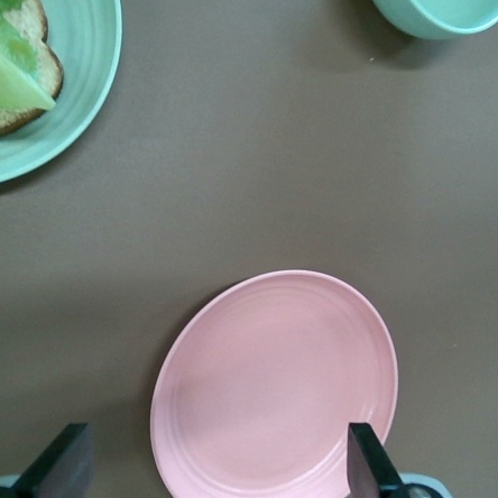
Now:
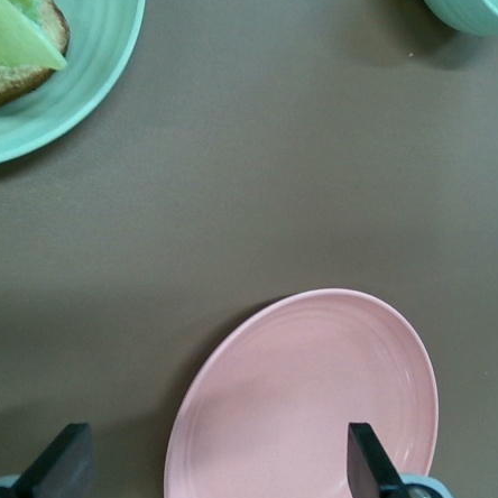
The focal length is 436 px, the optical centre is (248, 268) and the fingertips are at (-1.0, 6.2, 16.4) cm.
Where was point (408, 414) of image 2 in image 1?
[372, 381]
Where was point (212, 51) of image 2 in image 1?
[185, 72]
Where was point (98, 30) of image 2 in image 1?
[87, 65]
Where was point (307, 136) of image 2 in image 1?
[273, 138]
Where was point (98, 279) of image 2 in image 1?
[94, 266]
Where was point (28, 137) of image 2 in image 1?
[35, 155]
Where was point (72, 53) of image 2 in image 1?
[67, 85]
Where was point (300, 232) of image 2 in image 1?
[267, 221]
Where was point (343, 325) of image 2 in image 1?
[310, 302]
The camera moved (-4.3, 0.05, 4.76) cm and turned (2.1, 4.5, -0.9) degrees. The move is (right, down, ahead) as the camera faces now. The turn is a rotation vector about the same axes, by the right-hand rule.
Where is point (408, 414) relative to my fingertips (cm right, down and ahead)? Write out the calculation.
Same point in image 1: (372, 381)
Lens distortion: small
With the camera's turn undone = (372, 381) rotated by (-2.1, -4.5, 0.9) degrees = (335, 398)
Shift in x = 335 − 408 = -73 px
Pixels from centre = 335 − 248 = 87 px
Depth = (focal length × move right − pixels from centre × move ahead) / shift = (436 × (-4.3) − 87 × 4.76) / (-73) = (-1874.8 − 414.12) / (-73) = -2288.92 / (-73) = 31.4 cm
Right of the camera ≈ 11.7 cm
Down from the camera ≈ 10.6 cm
From the fingertips = (right, down, depth) − fingertips = (11.7, 10.6, 31.4) − (-1.0, 6.2, 16.4) = (12.7, 4.4, 15.0) cm
Would closing now pinch that exact spot? no
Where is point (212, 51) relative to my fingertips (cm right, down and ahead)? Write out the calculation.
Same point in image 1: (185, 72)
Lens distortion: small
With the camera's turn undone = (185, 72) rotated by (-2.1, -4.5, 0.9) degrees = (154, 87)
Shift in x = 154 − 212 = -58 px
Pixels from centre = 154 − 248 = -94 px
Depth = (focal length × move right − pixels from centre × move ahead) / shift = (436 × (-4.3) − (-94) × 4.76) / (-58) = (-1874.8 − (-447.44)) / (-58) = -1427.36 / (-58) = 24.6 cm
Right of the camera = (x − centre x) × depth / focal length = (212 − 248) × 24.6 / 436 = -2.0 cm
Down from the camera = (y − centre y) × depth / focal length = (51 − 268) × 24.6 / 436 = -12.2 cm
From the fingertips = (right, down, depth) − fingertips = (-2.0, -12.2, 24.6) − (-1.0, 6.2, 16.4) = (-1.0, -18.4, 8.2) cm
Would closing now pinch that exact spot? no
